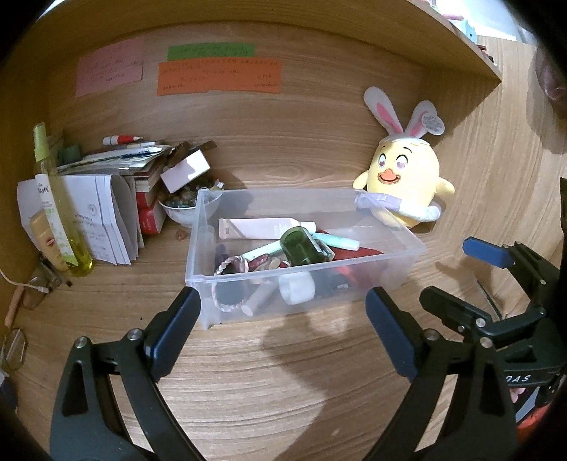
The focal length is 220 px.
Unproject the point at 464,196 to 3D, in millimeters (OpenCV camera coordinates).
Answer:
(340, -62, 301)

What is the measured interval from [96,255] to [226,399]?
0.871ft

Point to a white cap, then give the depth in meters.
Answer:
(296,287), 0.191 meters

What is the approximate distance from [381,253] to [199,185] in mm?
291

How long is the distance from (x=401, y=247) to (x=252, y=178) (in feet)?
0.928

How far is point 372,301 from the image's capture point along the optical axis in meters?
0.102

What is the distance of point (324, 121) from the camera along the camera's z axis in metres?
0.368

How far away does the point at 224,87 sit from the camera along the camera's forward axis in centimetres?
29.2

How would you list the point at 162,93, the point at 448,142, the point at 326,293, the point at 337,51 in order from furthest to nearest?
the point at 448,142, the point at 337,51, the point at 162,93, the point at 326,293

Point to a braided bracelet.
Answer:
(228, 264)

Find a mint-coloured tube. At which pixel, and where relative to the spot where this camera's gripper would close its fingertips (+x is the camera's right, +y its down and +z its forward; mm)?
(340, 241), offset (79, -18, 166)

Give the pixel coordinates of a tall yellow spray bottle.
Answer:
[60,213]

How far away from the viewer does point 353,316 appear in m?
0.225

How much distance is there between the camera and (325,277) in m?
0.193

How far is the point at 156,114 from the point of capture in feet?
0.928

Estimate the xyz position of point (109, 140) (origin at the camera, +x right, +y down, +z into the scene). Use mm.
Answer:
(-302, -154, 264)

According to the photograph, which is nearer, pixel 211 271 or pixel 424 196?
pixel 211 271

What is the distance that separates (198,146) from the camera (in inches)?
11.46

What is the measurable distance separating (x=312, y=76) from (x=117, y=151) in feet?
1.106

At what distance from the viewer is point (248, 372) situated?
164 millimetres

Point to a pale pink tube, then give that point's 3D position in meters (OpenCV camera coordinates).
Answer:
(261, 228), at (-0.032, -0.002, 0.316)

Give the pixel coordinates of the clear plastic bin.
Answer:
[244,308]

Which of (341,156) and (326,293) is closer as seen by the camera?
(326,293)
